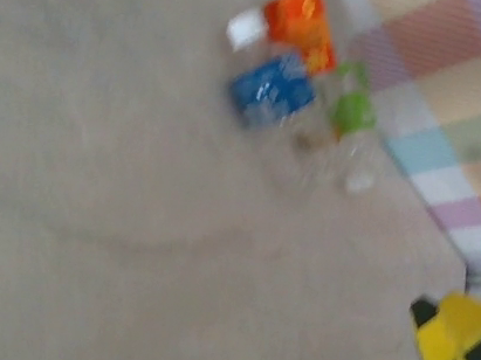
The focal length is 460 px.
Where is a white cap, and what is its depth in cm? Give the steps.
Position in the image: (248, 27)
Opposite edges: (228, 36), (265, 19)
Span in pixels = sqrt((265 - 228)**2 + (36 - 19)**2) = 41 px
Real span ~ 3.5 cm
Distance = focal length * real span / span in pixels = 460 * 3.5 / 41 = 39.3 cm
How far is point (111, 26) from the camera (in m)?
0.325
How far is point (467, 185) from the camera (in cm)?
70.7
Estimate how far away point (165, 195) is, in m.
0.348
